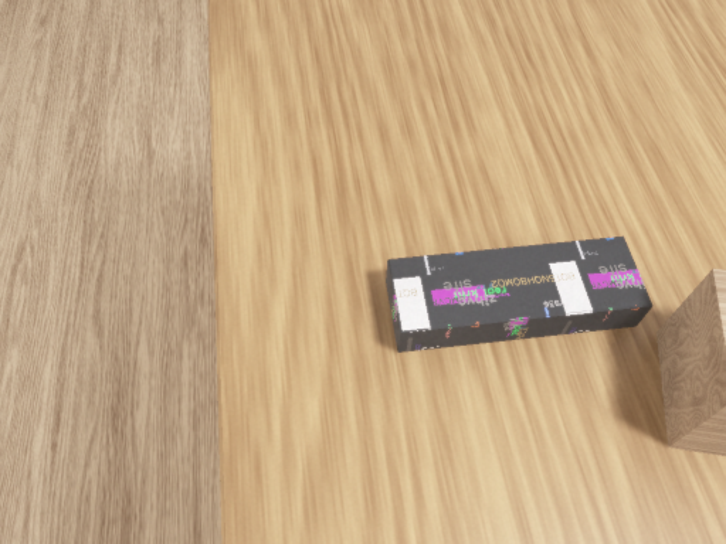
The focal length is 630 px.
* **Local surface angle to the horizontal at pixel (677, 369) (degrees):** 90°
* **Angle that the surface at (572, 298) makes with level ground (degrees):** 0°
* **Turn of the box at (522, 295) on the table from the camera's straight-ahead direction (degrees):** 82°
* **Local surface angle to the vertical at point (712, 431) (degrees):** 0°
